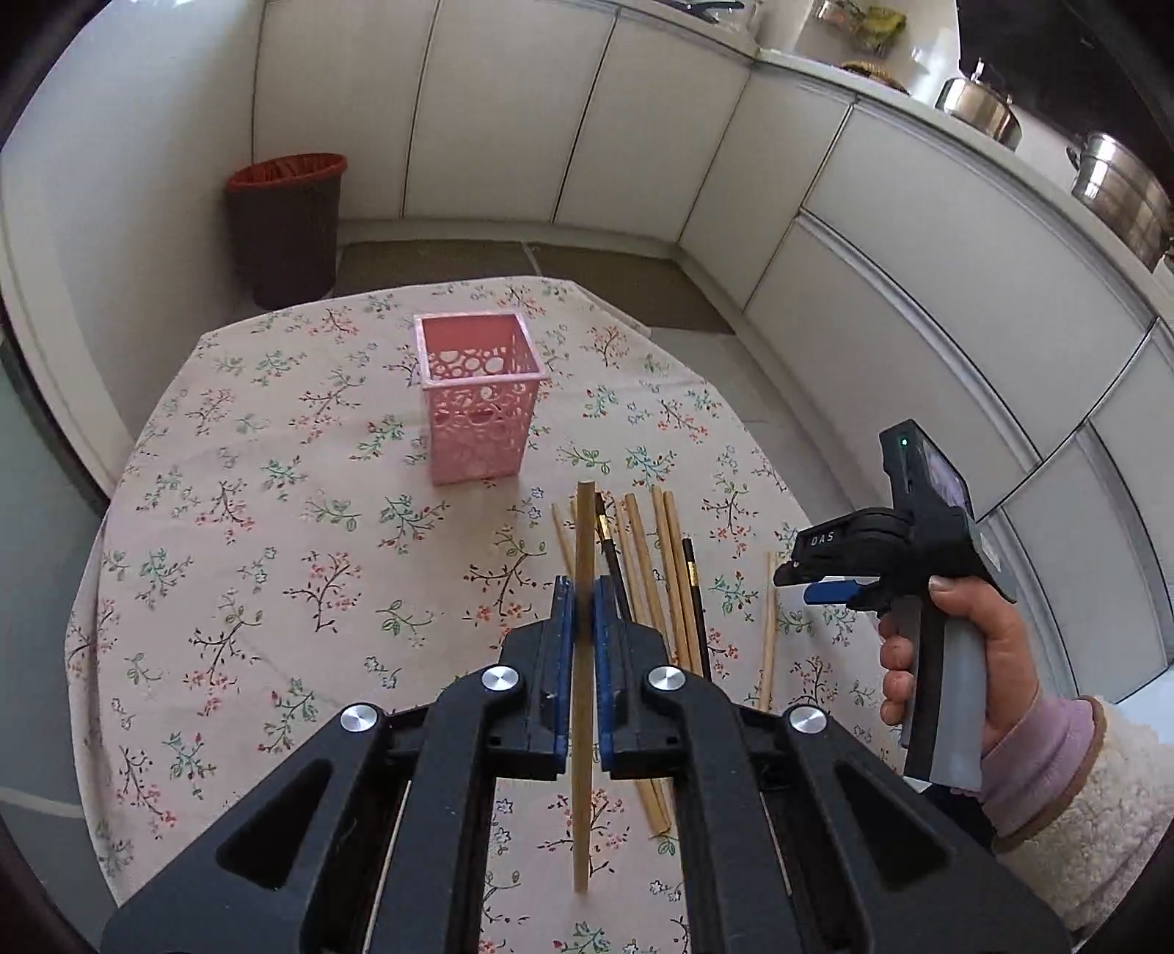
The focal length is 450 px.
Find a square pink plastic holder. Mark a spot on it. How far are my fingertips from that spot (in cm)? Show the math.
Where the fingertips would meet: pixel (586, 598), depth ≈ 13.1 cm
Square pink plastic holder: pixel (467, 402), depth ≈ 26.6 cm
Forward = object depth − fingertip depth = 26.6 − 13.1 = 13.5 cm
Right of the fingertips ≈ -7.3 cm
Down from the fingertips ≈ -8.2 cm
Straight-line distance = √(forward² + right² + down²) = √(13.5² + (-7.3)² + (-8.2)²) = 17.4 cm
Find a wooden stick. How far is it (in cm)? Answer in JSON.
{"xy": [772, 558], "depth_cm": 36.1}
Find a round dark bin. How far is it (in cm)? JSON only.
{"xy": [283, 203], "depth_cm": 56.6}
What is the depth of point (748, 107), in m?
0.834
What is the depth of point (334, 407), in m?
0.333
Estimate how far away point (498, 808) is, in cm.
20.1
